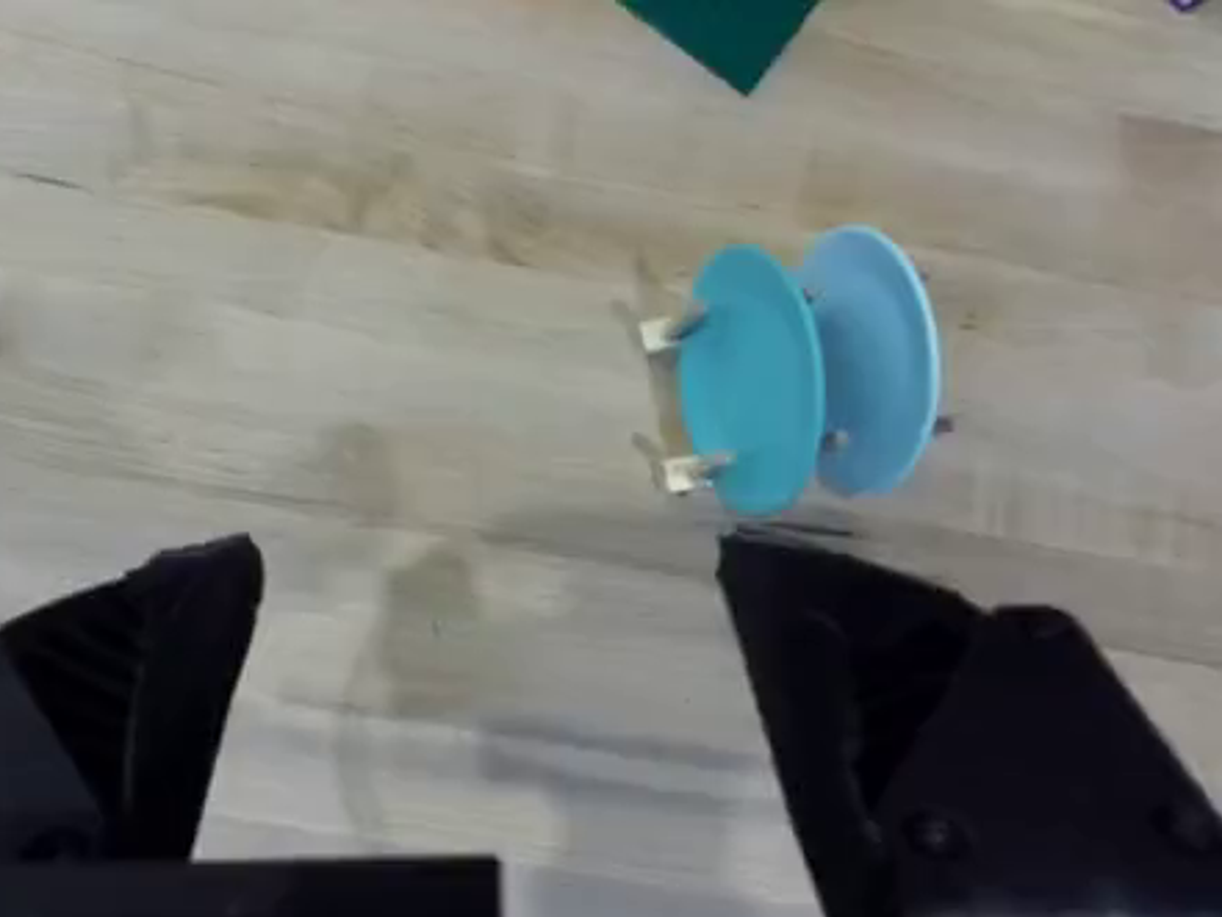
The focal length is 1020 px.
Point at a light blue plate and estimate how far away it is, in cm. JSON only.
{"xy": [752, 355], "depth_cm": 42.7}
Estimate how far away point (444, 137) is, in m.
0.497
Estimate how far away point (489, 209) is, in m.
0.496
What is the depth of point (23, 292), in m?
0.480
